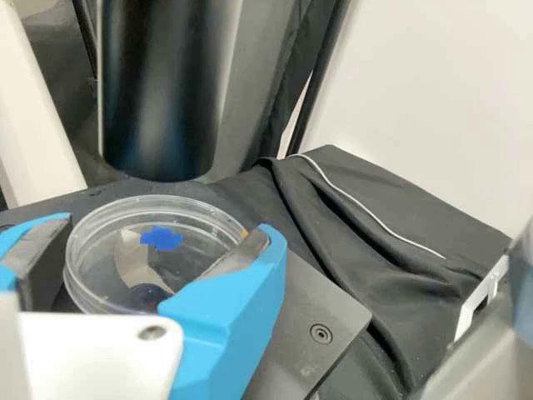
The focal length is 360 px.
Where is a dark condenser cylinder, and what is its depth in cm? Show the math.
Pixel: (165, 50)
Edge pixels: (99, 90), (226, 90)
Size in the image = 226 - 99 = 127 px
True size: about 4.2 cm
Distance = focal length * true size / size in the image = 360 * 4.2 / 127 = 11.9 cm
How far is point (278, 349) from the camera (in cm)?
18.1
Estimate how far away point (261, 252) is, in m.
0.10
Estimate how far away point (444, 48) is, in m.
0.73
